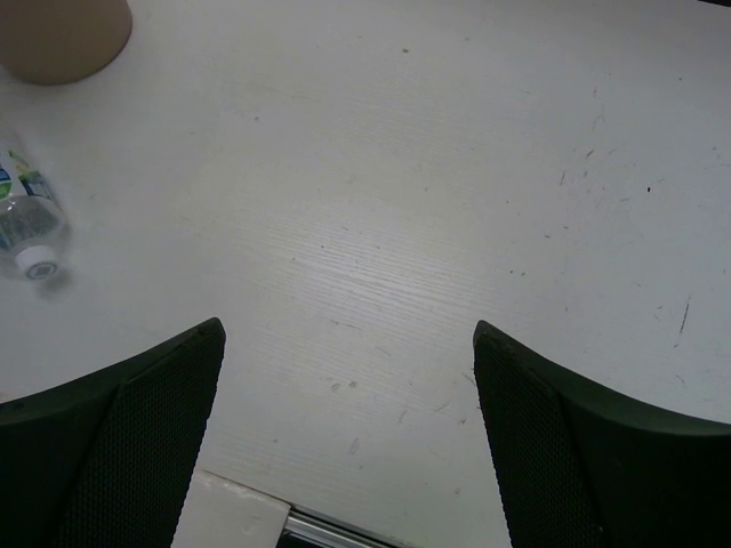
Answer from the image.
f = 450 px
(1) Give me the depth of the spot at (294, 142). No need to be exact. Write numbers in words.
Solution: Forty-seven centimetres
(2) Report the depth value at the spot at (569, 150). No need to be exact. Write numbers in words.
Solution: Forty-six centimetres
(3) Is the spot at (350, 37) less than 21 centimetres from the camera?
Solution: No
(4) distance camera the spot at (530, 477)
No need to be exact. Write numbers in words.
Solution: Ten centimetres
